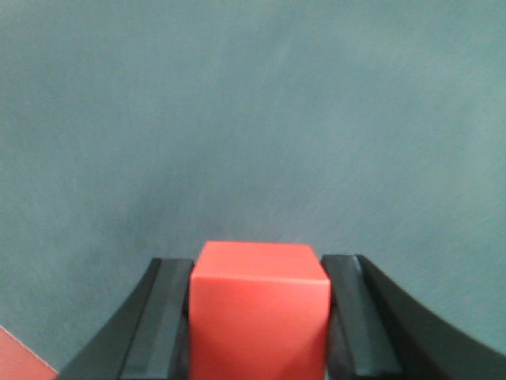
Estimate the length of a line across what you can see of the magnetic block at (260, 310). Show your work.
Real span ≈ 3.5 cm
Opposite edges: (190, 310), (329, 310)
Span in the image = 329 − 190 = 139 px
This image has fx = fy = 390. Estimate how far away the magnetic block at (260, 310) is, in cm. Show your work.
Distance = focal length × real span ÷ span in the image = 390 × 3.5 ÷ 139 = 9.8 cm
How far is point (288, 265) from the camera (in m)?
0.107
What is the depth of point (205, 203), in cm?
34.7
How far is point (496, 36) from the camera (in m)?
0.477
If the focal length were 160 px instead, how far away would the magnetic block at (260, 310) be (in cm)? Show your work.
Distance = focal length × real span ÷ span in the image = 160 × 3.5 ÷ 139 = 4.0 cm
